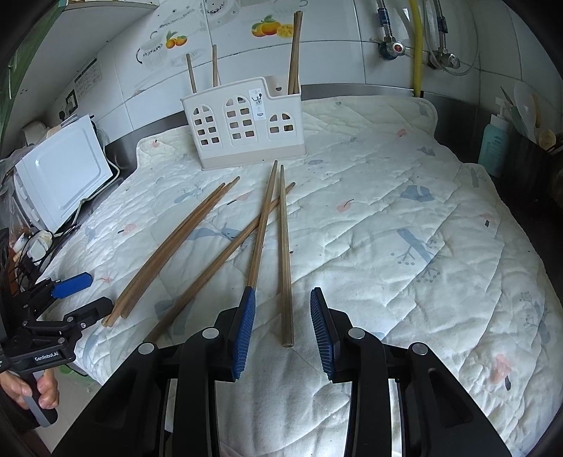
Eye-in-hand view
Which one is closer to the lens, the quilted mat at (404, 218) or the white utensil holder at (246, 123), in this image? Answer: The quilted mat is nearer the lens.
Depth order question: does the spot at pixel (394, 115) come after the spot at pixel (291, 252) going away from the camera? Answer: Yes
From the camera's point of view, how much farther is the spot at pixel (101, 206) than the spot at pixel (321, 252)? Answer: About 18.7 cm.
